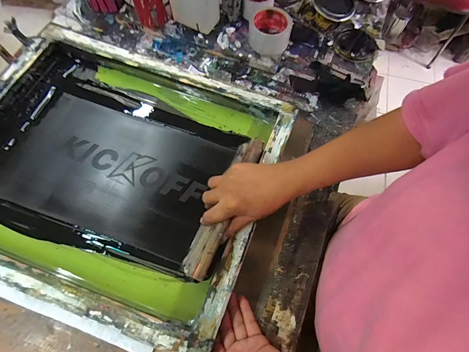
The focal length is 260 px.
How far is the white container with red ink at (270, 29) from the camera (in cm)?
60.4
